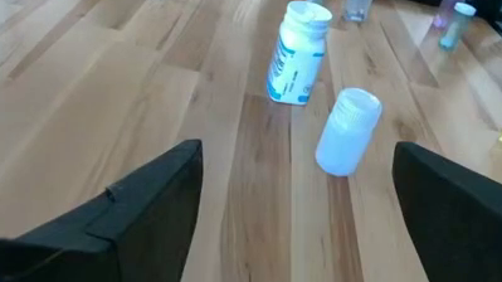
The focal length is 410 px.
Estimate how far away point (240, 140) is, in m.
0.319
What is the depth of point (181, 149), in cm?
9.8
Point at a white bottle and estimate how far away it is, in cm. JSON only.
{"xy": [298, 54], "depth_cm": 34.6}
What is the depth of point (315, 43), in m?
0.342
